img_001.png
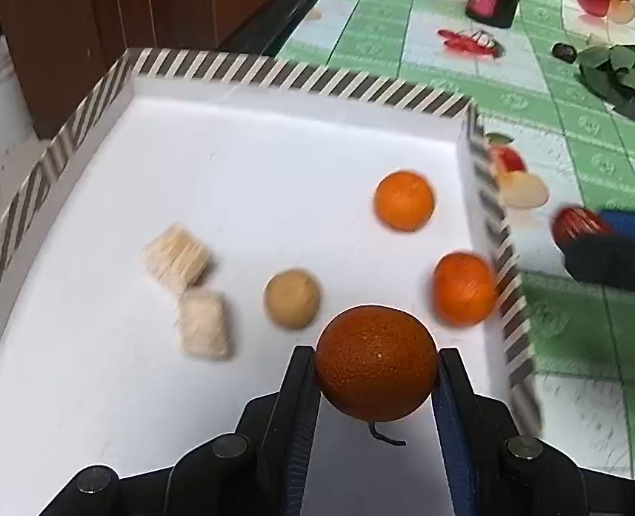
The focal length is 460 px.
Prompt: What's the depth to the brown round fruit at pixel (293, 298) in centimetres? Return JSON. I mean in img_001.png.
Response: {"answer_cm": 17.9}

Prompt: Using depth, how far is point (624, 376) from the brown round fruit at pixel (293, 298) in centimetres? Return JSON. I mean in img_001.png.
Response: {"answer_cm": 16.4}

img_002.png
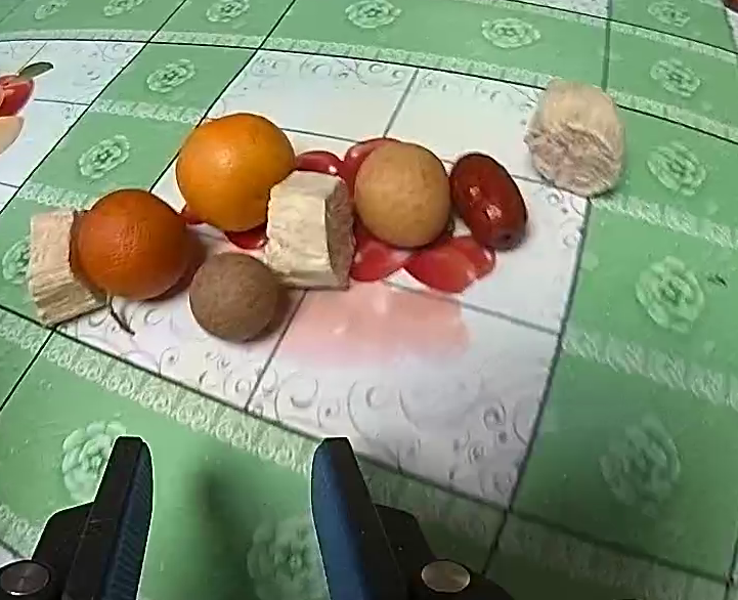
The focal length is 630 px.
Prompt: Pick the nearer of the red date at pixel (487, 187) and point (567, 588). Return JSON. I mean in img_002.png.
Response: {"answer": "point (567, 588)"}

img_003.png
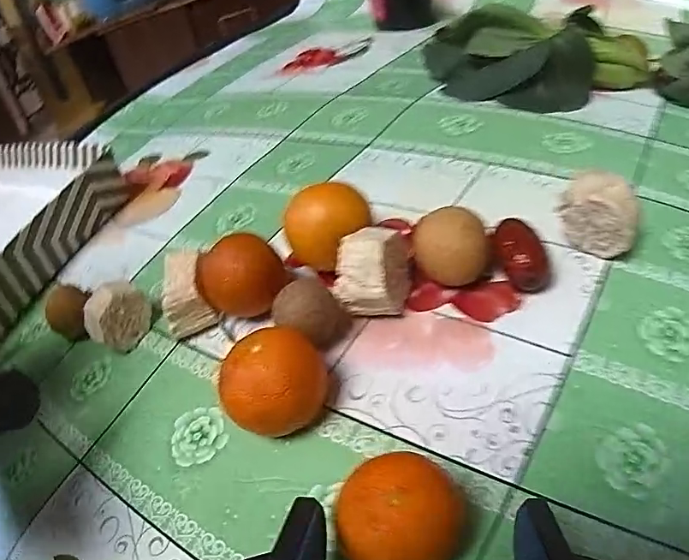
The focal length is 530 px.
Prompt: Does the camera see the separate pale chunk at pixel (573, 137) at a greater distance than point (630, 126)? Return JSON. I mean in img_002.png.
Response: {"answer": false}

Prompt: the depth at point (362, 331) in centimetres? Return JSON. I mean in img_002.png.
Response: {"answer_cm": 16.1}

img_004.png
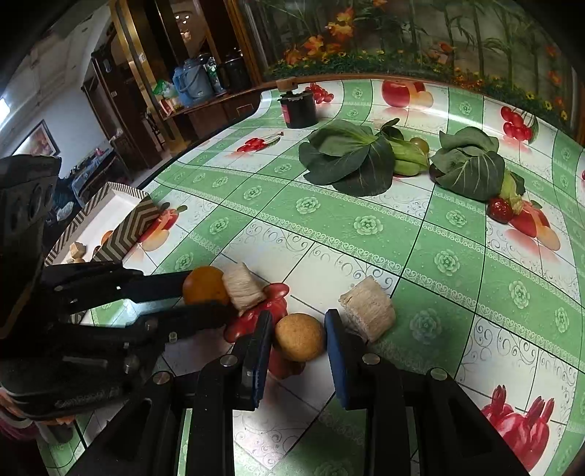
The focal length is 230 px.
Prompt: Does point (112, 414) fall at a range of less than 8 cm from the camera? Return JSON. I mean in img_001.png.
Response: {"answer": false}

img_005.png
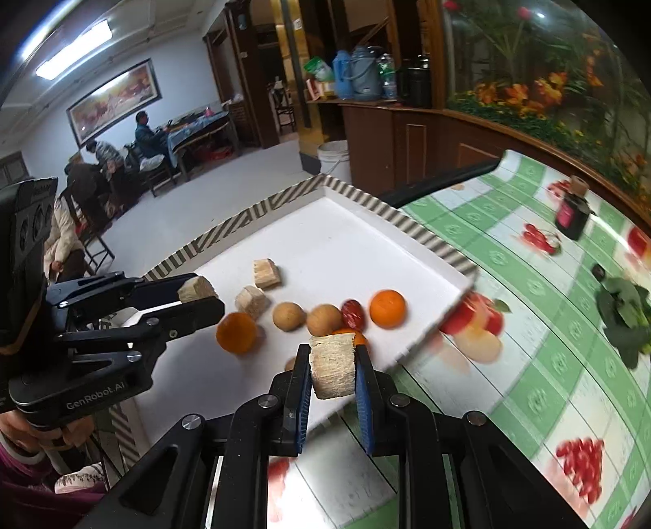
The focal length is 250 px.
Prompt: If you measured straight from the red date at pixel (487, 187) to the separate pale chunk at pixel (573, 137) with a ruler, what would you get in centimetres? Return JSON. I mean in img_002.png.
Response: {"answer_cm": 2.9}

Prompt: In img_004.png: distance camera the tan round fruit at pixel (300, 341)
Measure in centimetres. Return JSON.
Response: {"answer_cm": 10.4}

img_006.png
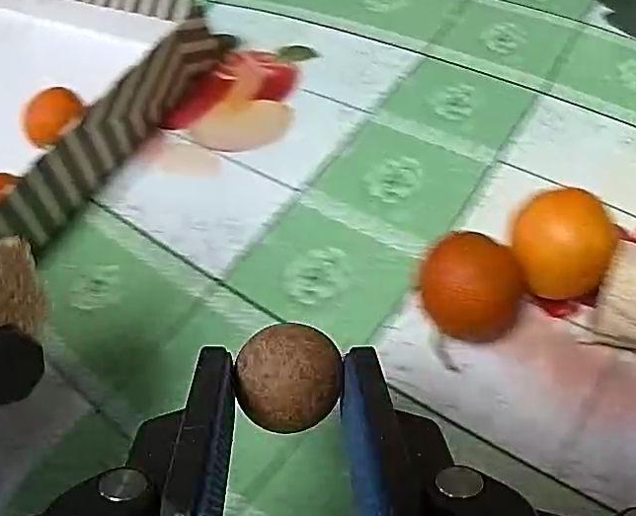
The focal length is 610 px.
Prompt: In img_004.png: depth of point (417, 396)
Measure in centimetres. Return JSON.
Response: {"answer_cm": 6.1}

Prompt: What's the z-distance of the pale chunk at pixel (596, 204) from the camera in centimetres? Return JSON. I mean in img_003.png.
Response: {"answer_cm": 16.2}

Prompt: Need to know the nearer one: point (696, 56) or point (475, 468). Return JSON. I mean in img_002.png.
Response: {"answer": "point (475, 468)"}

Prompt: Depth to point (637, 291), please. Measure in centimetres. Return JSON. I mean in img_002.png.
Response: {"answer_cm": 16.1}

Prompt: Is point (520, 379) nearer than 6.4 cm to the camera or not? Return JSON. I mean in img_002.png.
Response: {"answer": false}

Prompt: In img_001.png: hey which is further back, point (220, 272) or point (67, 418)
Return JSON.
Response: {"answer": "point (220, 272)"}

